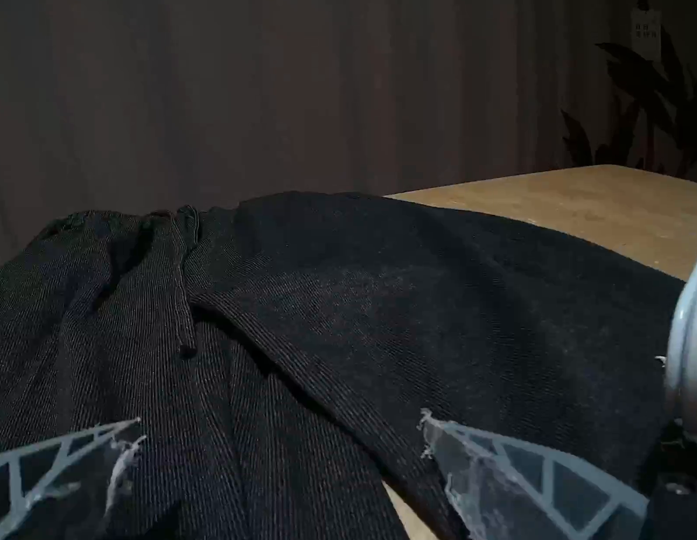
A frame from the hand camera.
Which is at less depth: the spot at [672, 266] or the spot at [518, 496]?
The spot at [518, 496].

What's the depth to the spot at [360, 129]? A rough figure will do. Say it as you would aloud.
Forty-five inches.

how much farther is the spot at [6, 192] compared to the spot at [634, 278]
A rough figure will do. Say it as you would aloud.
Twenty-four inches.

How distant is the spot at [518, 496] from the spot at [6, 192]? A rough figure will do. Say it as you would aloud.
Forty-six inches.

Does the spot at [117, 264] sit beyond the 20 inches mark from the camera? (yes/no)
No.

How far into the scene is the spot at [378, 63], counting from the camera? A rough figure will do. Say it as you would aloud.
Forty-three inches.

